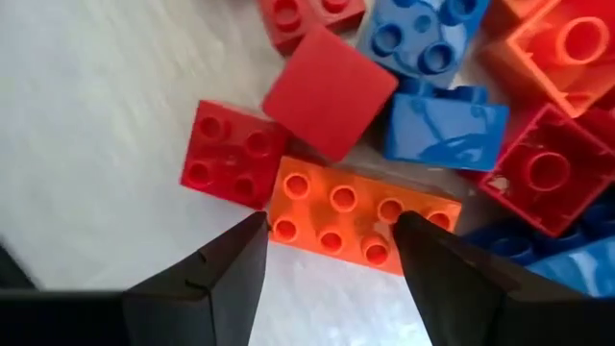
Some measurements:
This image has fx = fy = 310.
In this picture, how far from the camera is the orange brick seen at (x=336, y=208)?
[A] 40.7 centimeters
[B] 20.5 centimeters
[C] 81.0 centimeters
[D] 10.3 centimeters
D
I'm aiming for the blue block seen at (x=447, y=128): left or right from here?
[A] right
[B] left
A
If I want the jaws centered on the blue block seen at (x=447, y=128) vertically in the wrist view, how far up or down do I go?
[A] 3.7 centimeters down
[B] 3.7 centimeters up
B
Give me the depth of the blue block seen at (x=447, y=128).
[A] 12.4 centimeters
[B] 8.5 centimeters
B
